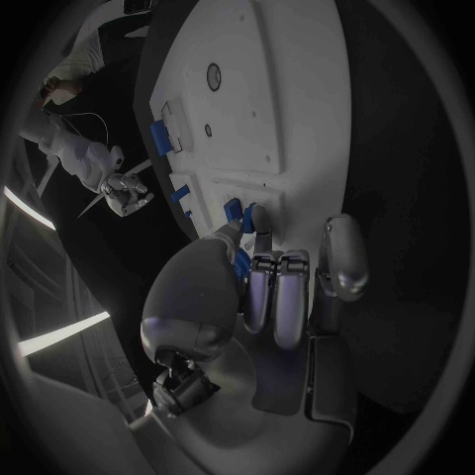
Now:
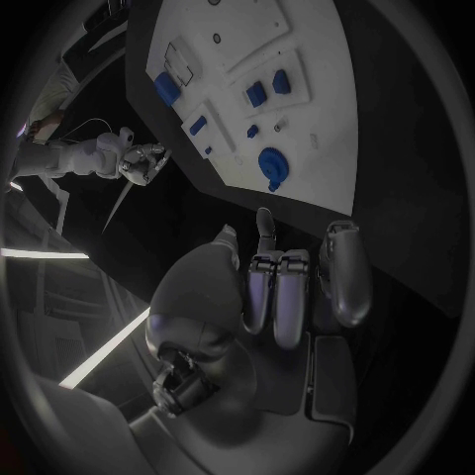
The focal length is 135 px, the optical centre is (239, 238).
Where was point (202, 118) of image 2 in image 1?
[186, 187]
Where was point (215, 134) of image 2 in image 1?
[195, 207]
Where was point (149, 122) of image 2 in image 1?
[148, 143]
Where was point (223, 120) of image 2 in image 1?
[204, 200]
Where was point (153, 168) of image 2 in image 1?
[133, 204]
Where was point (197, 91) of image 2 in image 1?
[187, 160]
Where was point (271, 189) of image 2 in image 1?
hidden
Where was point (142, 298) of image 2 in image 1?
[101, 303]
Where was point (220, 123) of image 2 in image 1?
[201, 201]
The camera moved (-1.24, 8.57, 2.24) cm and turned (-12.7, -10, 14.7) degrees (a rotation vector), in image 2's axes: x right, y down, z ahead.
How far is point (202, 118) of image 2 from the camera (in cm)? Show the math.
In image 1: (186, 187)
Lens distortion: too large to triangulate
Estimated depth ≈ 23.0 cm
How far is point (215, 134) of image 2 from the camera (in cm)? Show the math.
In image 1: (195, 207)
Lens distortion: too large to triangulate
Estimated depth ≈ 26.1 cm
